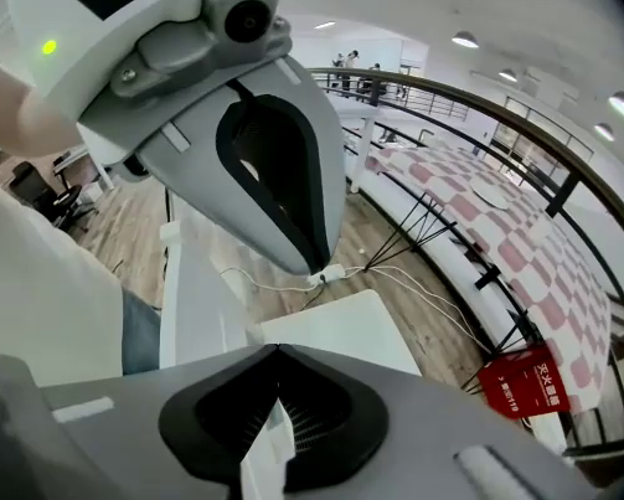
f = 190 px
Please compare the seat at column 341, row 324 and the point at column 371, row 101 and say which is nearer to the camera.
The seat at column 341, row 324
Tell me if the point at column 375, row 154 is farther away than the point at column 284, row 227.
Yes
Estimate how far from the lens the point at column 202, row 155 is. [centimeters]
Approximately 7 cm
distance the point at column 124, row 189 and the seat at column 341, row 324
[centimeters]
Approximately 307 cm
